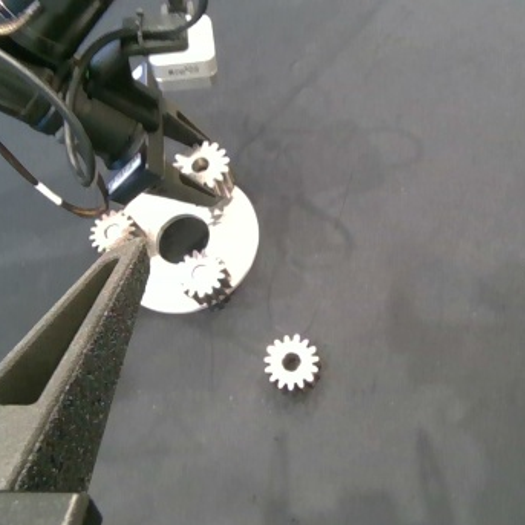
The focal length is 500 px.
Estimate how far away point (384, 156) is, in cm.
45.9
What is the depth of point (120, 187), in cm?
34.1
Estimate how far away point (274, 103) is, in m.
0.499
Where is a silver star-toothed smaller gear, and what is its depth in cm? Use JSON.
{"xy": [293, 360], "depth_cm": 39.0}
